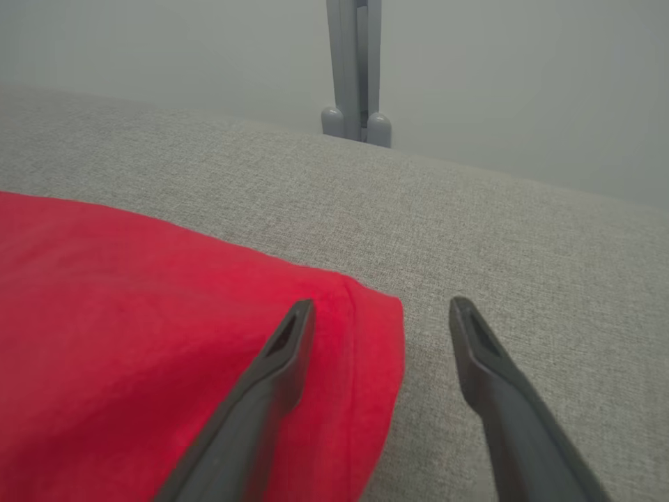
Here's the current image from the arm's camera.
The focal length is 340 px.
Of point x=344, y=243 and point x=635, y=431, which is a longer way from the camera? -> It would be point x=344, y=243.
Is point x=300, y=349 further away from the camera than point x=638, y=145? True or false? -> false
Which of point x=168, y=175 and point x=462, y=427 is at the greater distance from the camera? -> That's point x=168, y=175.
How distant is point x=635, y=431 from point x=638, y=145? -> The distance is about 44.0 cm.
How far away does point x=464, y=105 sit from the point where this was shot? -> That's 47.7 cm.
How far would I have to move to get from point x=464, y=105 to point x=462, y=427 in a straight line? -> Around 46.2 cm.
